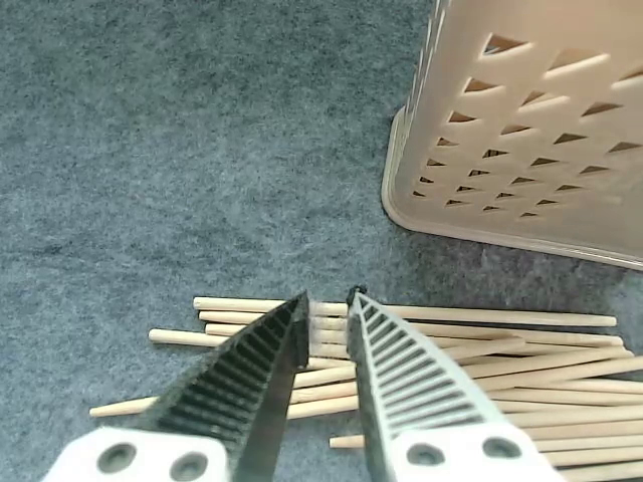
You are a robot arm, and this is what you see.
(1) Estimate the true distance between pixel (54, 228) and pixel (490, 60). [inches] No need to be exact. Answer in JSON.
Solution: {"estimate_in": 8}
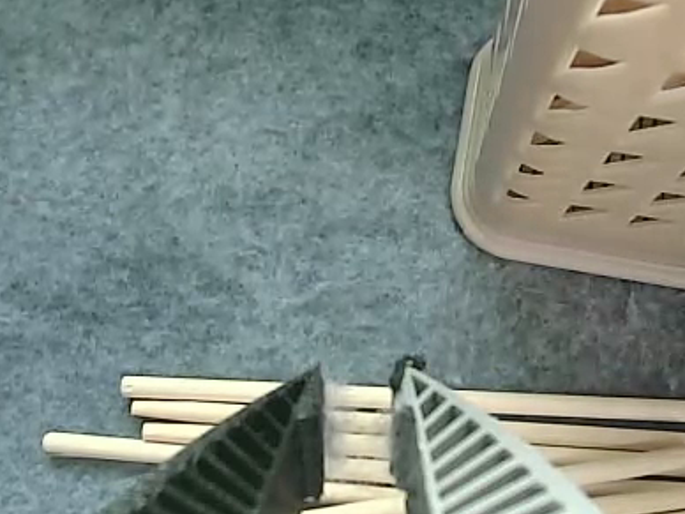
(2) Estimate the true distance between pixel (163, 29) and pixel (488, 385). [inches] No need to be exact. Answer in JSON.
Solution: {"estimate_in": 6}
